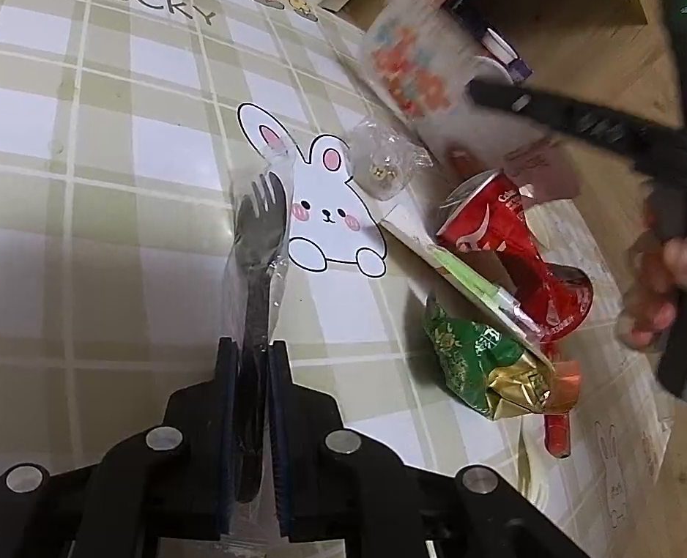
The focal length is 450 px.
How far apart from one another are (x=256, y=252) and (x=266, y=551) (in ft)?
0.297

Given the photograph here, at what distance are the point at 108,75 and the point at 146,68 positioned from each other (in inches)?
0.88

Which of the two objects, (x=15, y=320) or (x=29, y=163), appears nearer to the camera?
(x=15, y=320)

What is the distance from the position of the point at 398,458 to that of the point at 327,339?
8.5 cm

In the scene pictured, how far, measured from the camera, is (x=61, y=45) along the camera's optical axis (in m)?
0.143

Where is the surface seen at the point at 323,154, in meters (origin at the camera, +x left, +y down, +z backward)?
(0.009, -0.064, -0.228)

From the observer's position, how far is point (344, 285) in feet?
0.608

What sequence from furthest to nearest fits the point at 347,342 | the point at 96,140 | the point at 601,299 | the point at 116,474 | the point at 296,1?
the point at 601,299
the point at 296,1
the point at 347,342
the point at 96,140
the point at 116,474

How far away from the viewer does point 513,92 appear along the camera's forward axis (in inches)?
8.42

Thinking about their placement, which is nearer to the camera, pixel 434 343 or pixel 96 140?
pixel 96 140

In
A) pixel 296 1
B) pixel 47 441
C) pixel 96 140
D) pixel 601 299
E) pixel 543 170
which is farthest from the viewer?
pixel 601 299

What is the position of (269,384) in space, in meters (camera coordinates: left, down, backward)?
(0.017, 0.025, -0.103)

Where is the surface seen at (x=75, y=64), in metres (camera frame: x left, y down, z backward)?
(0.106, -0.088, -0.144)

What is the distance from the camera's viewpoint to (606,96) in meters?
0.707

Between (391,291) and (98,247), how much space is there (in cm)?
13.0

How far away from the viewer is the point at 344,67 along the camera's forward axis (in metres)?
0.321

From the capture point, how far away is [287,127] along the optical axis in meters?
0.220

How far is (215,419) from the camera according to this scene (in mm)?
84

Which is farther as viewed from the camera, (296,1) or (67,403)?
(296,1)

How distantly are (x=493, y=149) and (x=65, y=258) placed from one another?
0.232 m

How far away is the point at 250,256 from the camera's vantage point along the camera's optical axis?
0.454 feet

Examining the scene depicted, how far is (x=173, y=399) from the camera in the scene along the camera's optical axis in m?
0.090

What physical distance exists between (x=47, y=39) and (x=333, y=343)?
17.3 cm
